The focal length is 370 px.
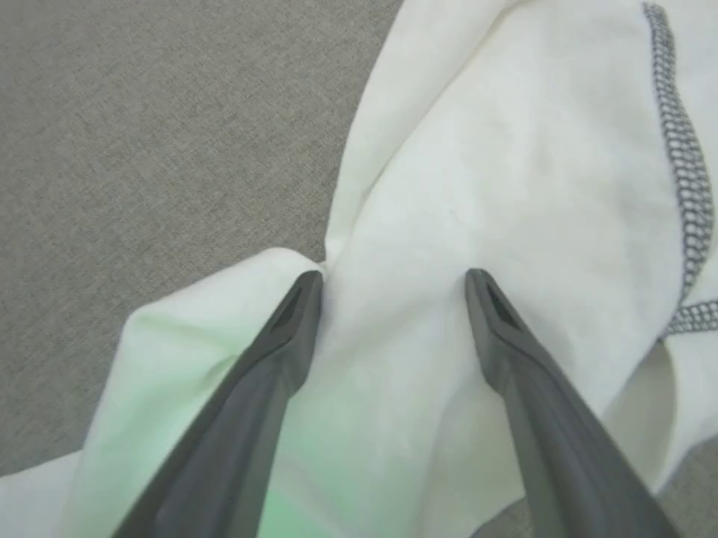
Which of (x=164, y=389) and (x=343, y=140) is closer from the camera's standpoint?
(x=164, y=389)

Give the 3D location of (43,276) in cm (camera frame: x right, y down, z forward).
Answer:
(-11.9, 0.3, 14.3)

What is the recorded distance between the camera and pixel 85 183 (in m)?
0.15

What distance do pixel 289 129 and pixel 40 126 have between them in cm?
11.4

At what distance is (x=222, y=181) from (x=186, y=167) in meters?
0.02

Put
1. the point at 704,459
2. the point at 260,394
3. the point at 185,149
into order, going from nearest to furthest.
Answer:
the point at 260,394
the point at 704,459
the point at 185,149

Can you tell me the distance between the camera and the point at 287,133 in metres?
0.14

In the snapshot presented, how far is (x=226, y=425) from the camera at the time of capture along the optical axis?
6.5cm

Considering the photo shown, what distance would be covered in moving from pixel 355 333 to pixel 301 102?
0.10m

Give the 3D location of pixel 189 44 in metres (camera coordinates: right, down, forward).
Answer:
(-0.076, -0.101, 0.163)

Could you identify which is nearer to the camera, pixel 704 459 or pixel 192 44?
pixel 704 459

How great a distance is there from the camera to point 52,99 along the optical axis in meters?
0.17

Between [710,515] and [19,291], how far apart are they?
0.25m

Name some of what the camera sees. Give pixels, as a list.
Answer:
- dark grey stitching (685, 171)

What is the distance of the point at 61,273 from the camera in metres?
0.14

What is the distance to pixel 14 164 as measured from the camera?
0.16 metres

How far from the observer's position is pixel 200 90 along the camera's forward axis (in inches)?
6.12

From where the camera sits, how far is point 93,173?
15.1 cm
